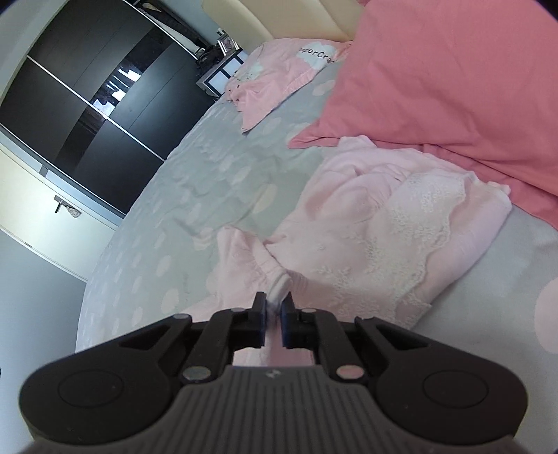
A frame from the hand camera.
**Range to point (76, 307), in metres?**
2.041 m.

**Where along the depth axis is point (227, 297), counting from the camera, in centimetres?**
32.5 cm.

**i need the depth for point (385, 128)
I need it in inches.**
13.8 in.

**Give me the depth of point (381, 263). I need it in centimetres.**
25.0 cm.

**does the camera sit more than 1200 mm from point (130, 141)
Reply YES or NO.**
YES.

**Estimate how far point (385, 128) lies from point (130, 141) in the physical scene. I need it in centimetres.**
231.9 cm.

